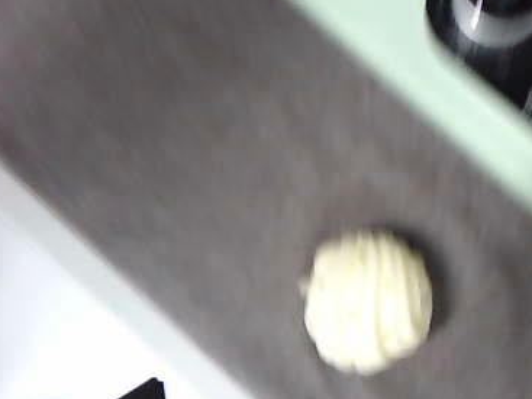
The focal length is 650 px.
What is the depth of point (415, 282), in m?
0.259
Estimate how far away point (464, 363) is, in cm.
28.2
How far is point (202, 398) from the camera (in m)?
0.299
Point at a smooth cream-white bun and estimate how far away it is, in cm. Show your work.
Position in the image: (370, 292)
Edge pixels: (368, 231), (368, 373)
Size in the image = 373 - 231 = 142 px
Real size ≈ 5.8 cm
Depth = focal length × real size / size in the image = 650 × 5.8 / 142 = 26.5 cm
